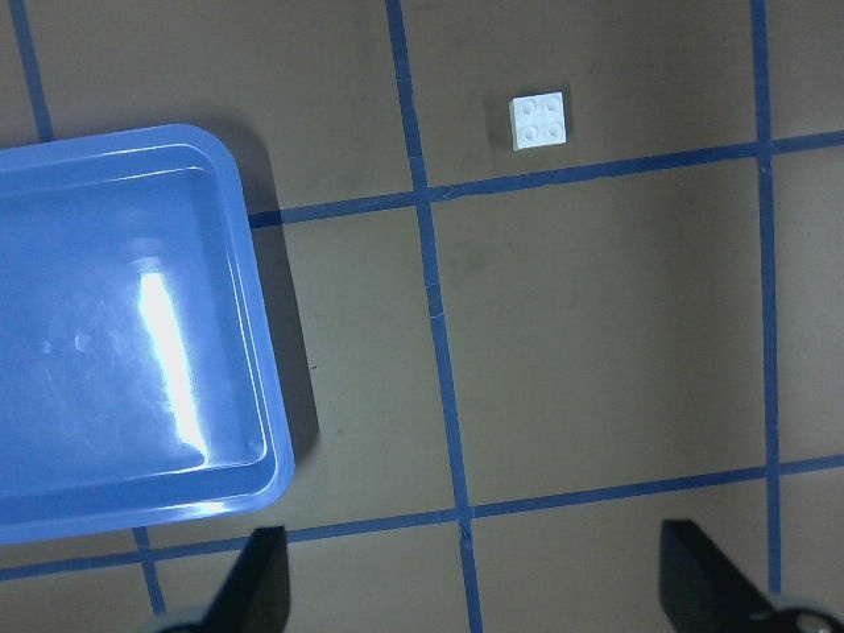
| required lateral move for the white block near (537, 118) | Right. |
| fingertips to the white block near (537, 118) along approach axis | 25 cm. |
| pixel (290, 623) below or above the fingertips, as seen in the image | Below. |
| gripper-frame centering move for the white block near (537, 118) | 6 cm to the right, then 16 cm up. |
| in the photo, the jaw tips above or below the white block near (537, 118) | Below. |
